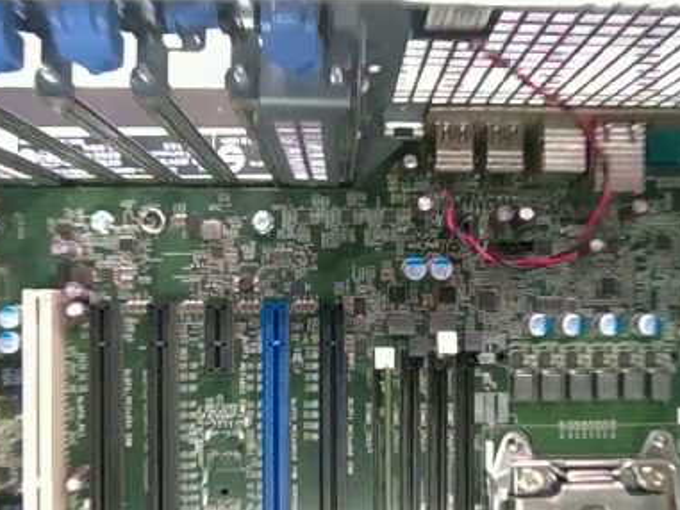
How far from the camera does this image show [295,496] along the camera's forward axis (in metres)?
0.256

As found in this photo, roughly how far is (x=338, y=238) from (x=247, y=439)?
0.082m

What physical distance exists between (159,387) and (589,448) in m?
0.161

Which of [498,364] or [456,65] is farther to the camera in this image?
[498,364]

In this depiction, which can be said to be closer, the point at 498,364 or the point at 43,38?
the point at 43,38

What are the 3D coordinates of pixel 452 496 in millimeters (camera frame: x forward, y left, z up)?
(255, -42, -90)

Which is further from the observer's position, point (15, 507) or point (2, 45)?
point (15, 507)

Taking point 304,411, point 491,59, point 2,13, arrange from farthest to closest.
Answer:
point 304,411, point 491,59, point 2,13

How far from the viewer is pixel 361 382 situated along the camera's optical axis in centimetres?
26.0

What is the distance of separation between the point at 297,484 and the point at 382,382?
50 millimetres

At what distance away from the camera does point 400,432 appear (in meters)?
0.257

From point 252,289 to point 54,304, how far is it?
0.228 feet

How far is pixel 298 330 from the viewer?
261 millimetres

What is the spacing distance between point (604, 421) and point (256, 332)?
136 millimetres

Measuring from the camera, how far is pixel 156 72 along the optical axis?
0.514 ft

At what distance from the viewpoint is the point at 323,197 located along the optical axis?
26.5 centimetres

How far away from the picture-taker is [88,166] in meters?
0.238

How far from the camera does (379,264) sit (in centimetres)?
26.3

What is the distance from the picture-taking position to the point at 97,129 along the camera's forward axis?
18.5 cm

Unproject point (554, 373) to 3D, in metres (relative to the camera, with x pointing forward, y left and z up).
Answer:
(0.255, -0.080, -0.044)

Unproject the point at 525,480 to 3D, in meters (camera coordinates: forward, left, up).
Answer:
(0.253, -0.069, -0.084)

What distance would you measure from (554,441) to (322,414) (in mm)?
88

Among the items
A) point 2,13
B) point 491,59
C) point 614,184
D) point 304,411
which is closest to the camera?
point 2,13
